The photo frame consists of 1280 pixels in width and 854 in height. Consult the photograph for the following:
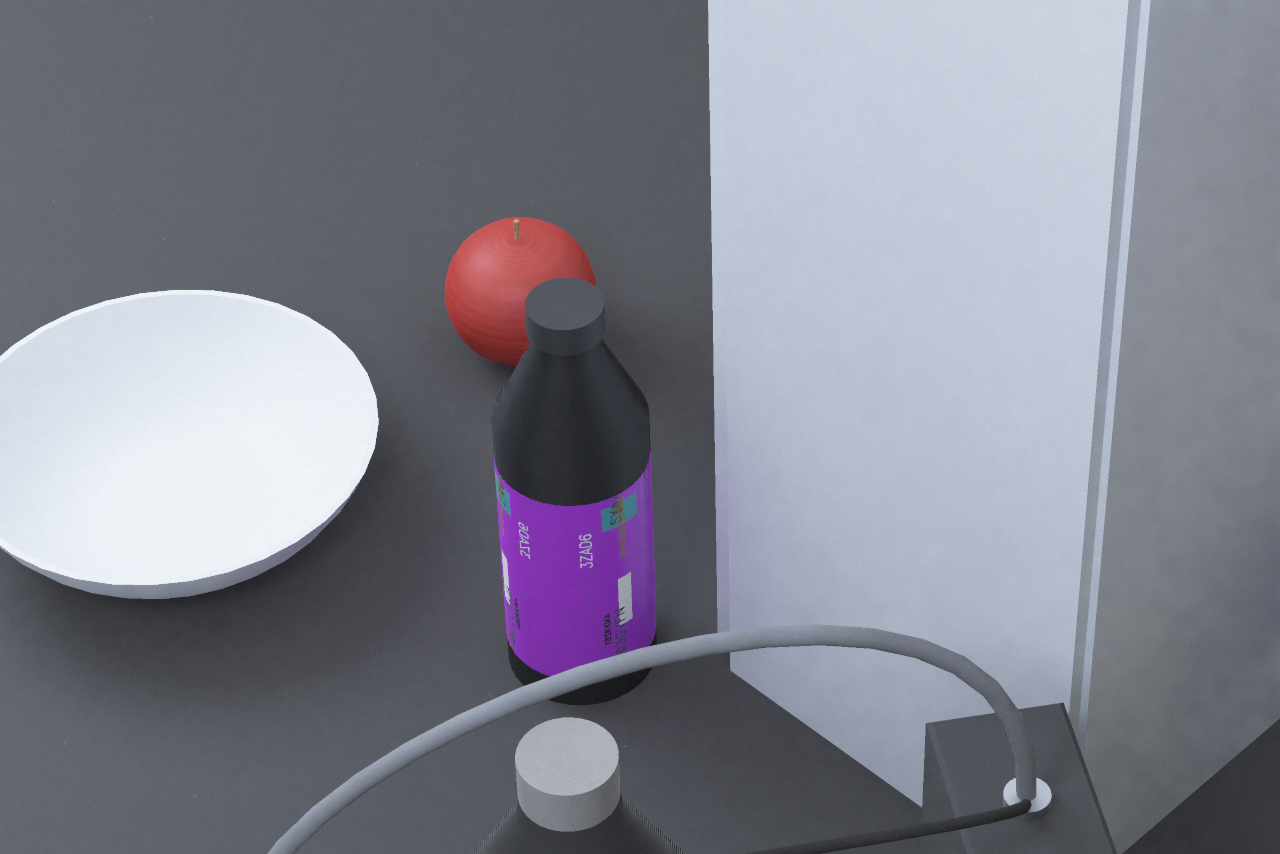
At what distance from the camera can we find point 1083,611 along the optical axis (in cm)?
129.7

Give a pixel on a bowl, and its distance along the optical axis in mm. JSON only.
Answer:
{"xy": [177, 441], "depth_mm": 1598}

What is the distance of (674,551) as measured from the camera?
154.7 cm

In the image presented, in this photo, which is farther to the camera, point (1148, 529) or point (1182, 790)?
point (1182, 790)

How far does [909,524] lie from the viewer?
4.409ft

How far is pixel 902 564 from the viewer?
1.361 m

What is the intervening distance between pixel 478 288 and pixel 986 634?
1.144 ft

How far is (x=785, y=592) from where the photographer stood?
1.433 metres

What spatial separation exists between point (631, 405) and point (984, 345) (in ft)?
0.634

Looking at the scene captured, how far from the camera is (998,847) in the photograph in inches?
49.39

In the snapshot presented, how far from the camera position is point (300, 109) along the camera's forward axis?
1.773m

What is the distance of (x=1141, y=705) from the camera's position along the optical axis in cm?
136.5

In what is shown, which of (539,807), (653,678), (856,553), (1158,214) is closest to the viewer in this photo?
(539,807)

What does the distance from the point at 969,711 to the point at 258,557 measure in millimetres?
305

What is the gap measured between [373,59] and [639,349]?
0.254m

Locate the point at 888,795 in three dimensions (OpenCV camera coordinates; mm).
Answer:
(99, 146, 1446)

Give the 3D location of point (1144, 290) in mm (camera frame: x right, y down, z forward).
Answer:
(166, -45, 1202)

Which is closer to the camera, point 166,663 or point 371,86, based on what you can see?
point 166,663
